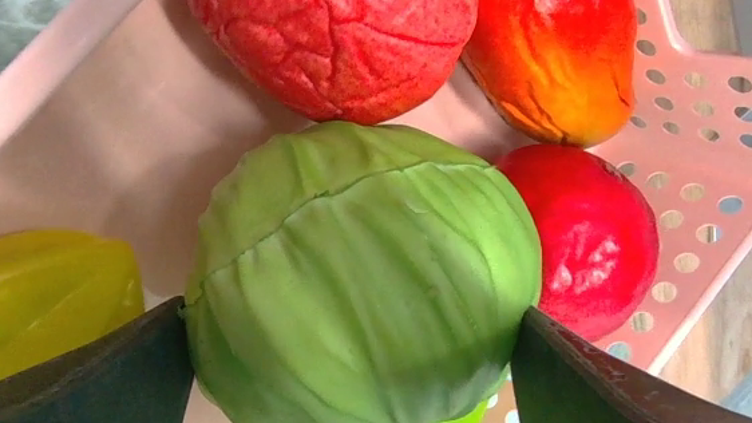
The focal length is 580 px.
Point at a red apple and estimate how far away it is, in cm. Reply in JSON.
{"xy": [590, 210], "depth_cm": 18.5}
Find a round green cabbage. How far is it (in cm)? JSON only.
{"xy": [365, 281], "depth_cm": 11.3}
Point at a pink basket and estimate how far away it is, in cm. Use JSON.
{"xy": [102, 161], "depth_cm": 15.7}
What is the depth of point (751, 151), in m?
0.210
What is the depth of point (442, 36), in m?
0.134
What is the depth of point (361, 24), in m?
0.124
